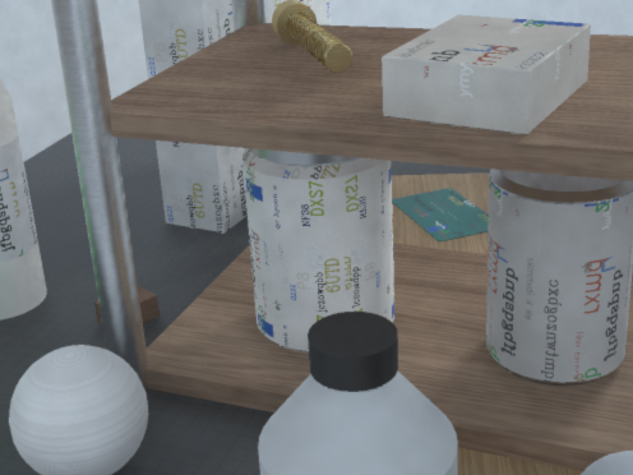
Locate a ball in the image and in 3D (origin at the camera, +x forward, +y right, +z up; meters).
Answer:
(78, 414), at (0.459, -0.109, -0.081)

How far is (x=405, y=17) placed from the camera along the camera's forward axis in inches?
113.12

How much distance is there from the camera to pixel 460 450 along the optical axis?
0.503 metres

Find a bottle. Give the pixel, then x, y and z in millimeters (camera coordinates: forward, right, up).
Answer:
(357,436), at (326, 13, -64)

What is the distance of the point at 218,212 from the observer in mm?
748

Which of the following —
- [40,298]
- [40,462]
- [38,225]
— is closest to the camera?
[40,462]

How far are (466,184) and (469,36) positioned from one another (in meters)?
0.344

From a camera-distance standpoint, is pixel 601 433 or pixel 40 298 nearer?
pixel 601 433

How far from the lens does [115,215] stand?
51.7 centimetres

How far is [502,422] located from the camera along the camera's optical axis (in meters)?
0.501

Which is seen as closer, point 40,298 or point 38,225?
point 40,298

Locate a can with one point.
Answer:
(559, 275)

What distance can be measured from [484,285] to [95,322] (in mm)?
249

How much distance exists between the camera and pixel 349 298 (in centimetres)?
54.7

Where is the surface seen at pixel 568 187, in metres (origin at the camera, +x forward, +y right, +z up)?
(0.486, 0.122, 0.024)

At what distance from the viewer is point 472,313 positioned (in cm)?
60.0

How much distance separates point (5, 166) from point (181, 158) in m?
0.156

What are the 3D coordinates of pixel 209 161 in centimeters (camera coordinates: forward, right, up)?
(73.2, -7.8, 5.6)

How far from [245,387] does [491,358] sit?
5.37 inches

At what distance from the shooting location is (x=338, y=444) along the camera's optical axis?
326mm
